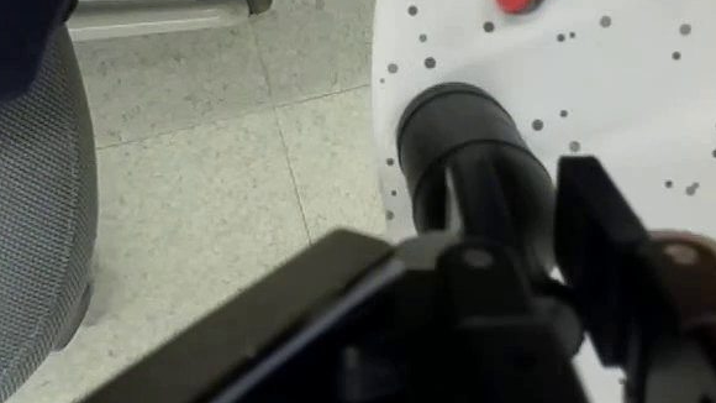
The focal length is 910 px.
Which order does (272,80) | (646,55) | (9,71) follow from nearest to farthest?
(646,55) → (9,71) → (272,80)

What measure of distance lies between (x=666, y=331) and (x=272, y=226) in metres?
0.740

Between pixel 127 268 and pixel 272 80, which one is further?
pixel 127 268

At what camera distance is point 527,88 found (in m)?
0.245

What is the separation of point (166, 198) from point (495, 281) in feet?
2.449

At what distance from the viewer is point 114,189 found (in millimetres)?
843

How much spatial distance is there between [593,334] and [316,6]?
669 mm

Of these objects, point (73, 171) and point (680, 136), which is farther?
point (73, 171)

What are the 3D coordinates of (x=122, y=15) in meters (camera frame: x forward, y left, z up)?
(0.677, 0.177, 0.140)

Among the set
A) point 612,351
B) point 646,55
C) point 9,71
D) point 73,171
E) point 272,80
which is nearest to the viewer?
point 612,351

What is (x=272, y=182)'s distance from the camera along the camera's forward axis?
2.725ft

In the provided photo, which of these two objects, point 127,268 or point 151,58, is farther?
point 127,268

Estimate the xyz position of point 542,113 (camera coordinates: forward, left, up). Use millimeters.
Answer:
(246, -51, 24)

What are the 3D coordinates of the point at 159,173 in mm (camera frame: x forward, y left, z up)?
(836, 181, 26)

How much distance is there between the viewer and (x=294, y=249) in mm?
847

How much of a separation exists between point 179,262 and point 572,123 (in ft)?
2.155

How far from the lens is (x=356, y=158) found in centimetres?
81.9

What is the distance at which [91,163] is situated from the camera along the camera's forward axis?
16.30 inches

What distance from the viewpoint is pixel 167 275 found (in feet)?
2.831

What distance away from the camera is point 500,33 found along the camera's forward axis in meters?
0.241

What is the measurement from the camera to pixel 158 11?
0.680m

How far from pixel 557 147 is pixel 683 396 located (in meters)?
0.147

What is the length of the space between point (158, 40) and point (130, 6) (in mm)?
123
